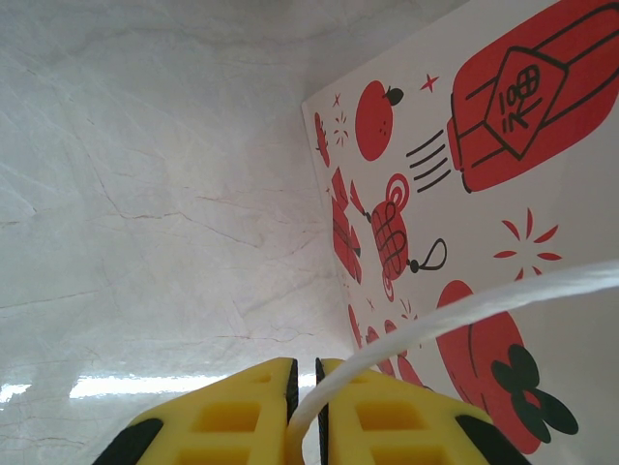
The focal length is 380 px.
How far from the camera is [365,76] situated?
0.170m

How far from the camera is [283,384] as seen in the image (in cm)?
7.5

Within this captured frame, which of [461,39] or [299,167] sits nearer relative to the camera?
[461,39]

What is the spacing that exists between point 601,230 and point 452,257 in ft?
0.180

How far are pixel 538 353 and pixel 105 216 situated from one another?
23.8 cm

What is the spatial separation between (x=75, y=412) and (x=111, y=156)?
0.164 m

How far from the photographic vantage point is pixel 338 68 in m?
0.293

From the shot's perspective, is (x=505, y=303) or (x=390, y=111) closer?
(x=505, y=303)

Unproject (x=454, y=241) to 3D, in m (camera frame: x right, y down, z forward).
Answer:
(0.055, 0.003, 0.139)

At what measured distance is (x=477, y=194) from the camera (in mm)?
124

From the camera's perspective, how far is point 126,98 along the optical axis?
0.238 m

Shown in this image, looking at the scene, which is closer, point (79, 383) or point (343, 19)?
point (79, 383)

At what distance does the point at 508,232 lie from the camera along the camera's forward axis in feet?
0.381

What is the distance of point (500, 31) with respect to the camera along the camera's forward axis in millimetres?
103

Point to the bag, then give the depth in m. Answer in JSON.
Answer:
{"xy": [503, 194], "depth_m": 0.115}

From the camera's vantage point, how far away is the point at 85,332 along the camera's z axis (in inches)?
9.39

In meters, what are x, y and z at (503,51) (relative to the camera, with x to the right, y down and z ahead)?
(0.055, -0.050, 0.104)

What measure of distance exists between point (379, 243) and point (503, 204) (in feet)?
0.268
